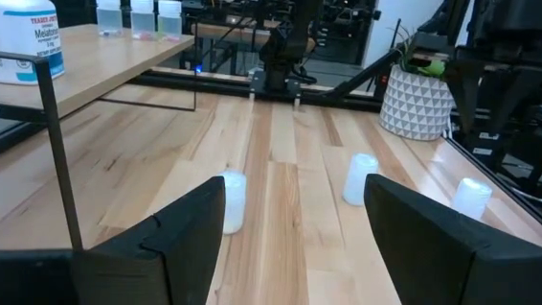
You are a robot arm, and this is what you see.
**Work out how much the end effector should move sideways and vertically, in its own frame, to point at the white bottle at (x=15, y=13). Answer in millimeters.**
left 194, up 62

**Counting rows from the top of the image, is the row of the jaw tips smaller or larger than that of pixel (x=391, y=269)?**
smaller

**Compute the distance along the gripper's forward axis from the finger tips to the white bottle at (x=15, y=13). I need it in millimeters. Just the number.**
144

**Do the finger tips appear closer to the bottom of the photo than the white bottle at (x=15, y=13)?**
yes

